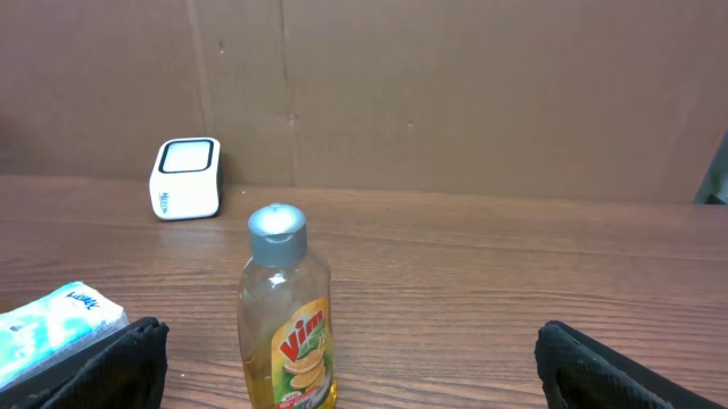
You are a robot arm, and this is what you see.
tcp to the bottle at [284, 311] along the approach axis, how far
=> The bottle at [284, 311] is 3.5 in ahead.
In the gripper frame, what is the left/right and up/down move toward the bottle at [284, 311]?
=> Move 1.7 in to the left and 2.8 in down.
